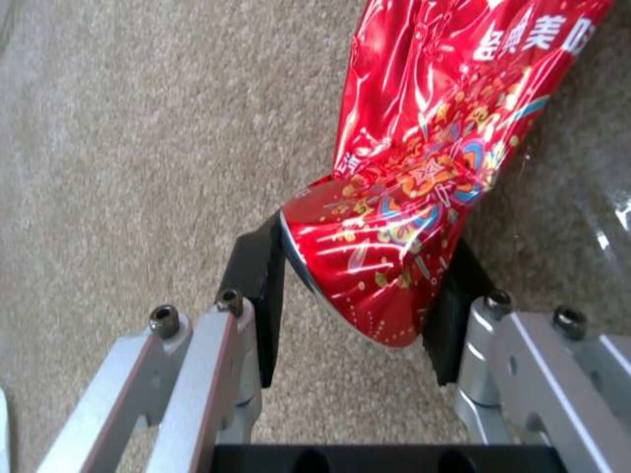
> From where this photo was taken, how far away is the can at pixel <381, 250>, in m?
about 0.082 meters
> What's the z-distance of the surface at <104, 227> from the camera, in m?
about 0.262 meters
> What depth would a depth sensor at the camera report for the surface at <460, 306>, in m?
about 0.081 meters
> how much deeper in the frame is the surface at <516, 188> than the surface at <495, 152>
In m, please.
about 0.025 meters
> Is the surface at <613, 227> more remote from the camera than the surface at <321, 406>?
no
